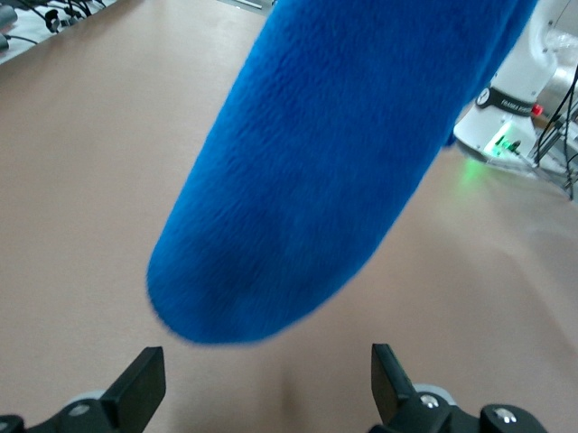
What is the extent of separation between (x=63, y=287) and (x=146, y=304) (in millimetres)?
75

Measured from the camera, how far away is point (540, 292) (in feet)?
1.72

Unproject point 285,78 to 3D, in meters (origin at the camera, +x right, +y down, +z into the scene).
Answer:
(-0.002, -0.052, 0.128)

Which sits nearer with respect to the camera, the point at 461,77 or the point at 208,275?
the point at 461,77

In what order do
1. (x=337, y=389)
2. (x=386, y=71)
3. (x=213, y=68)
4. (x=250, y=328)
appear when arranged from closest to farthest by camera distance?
1. (x=386, y=71)
2. (x=250, y=328)
3. (x=337, y=389)
4. (x=213, y=68)

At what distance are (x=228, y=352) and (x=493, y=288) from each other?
393mm

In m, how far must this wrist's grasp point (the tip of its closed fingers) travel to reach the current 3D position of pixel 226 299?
0.03

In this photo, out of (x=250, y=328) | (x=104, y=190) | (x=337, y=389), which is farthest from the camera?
(x=104, y=190)

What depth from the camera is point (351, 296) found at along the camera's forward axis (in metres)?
0.41

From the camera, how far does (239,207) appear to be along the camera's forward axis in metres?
0.15

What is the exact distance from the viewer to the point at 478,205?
68.2 cm

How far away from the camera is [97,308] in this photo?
31.4 centimetres

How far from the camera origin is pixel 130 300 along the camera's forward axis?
0.33 m

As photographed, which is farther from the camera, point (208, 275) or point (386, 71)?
point (208, 275)

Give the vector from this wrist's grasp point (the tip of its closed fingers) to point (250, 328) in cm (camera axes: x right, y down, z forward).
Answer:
(-1.1, -0.6, 1.6)

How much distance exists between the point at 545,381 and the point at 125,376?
1.525 feet

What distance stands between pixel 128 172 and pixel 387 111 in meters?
0.41

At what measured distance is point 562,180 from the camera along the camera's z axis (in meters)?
0.90

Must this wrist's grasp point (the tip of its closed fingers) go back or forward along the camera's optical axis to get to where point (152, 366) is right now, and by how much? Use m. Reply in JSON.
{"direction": "back", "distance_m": 0.026}

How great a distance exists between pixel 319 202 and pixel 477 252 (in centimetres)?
49.4

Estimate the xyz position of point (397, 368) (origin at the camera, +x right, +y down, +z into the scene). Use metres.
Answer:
(0.038, 0.054, 0.126)

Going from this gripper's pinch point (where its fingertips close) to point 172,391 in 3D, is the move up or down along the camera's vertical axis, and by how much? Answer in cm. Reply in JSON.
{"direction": "down", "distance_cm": 7.6}

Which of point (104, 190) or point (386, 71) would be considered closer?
point (386, 71)

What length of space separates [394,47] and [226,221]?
94mm

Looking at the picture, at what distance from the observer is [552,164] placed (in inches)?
36.50

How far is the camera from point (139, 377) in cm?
12.6

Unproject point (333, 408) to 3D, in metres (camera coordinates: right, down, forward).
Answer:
(0.037, 0.166, 0.308)
